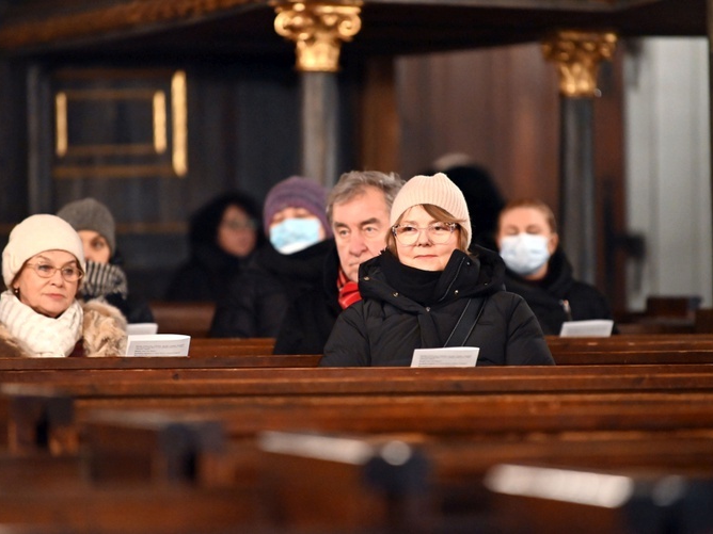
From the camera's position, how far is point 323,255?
1516 cm

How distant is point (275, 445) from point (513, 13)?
1399 cm

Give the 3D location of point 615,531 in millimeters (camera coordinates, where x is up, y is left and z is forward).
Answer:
(-390, -381, 4436)

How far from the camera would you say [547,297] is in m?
15.5

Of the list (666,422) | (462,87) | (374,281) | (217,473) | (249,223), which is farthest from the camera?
(462,87)

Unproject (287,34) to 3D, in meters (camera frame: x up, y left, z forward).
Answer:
(1.43, 0.42, 18.49)

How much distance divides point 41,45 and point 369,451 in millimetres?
17387

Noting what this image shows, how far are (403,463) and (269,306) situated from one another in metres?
10.7

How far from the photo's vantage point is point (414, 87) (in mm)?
24902

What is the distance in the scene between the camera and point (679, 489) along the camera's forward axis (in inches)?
175

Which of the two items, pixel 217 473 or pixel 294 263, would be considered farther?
pixel 294 263

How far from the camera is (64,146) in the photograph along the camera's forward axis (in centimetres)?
2306

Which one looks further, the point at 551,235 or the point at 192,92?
the point at 192,92

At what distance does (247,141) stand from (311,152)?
472cm

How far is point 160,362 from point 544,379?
6.75ft

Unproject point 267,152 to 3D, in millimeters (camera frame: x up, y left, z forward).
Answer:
(906, 707, 23906)

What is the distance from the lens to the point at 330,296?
12629 millimetres

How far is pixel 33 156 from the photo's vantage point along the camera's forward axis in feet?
74.3

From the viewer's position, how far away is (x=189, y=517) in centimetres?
516

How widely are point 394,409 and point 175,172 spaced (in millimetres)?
16646

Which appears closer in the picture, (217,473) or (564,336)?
(217,473)

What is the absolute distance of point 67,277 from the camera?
1218 cm

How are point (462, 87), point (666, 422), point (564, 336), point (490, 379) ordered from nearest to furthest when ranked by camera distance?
point (666, 422)
point (490, 379)
point (564, 336)
point (462, 87)
